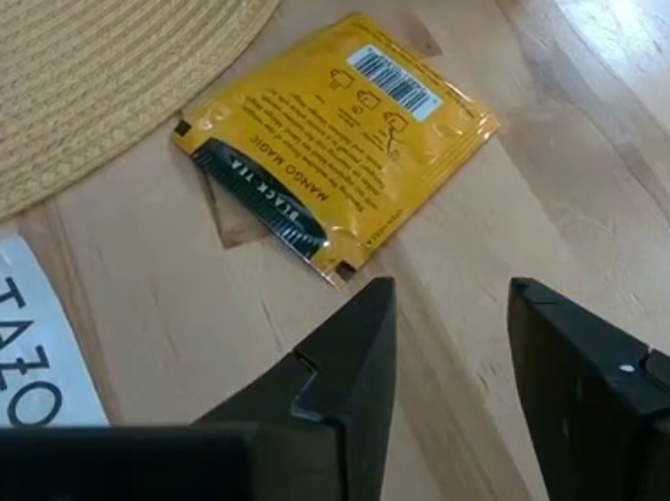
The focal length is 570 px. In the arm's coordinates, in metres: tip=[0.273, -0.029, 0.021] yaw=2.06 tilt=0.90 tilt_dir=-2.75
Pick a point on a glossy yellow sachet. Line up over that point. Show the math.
Glossy yellow sachet: pixel (335, 136)
Where the gripper would land: (435, 365)
Error right in the picture ≈ -0.029 m
Error up in the picture ≈ 0.061 m
Picture right, in the arm's axes = (cos(yaw), sin(yaw)) = (cos(2.06), sin(2.06)) = (-0.470, 0.883)
Picture up, in the arm's axes = (-sin(yaw), cos(yaw)) = (-0.883, -0.470)
Move = error right * picture right + error up * picture up = -0.029 * (-0.470, 0.883) + 0.061 * (-0.883, -0.470) = (-0.040, -0.054) m
Target = tip + move = (0.273, -0.029) + (-0.040, -0.054) = (0.233, -0.083) m
Length of the move = sqrt((-0.040)^2 + (-0.054)^2) = 0.067 m
Lined up before moving (within 0.02 m)? 0.067 >= 0.02, so no
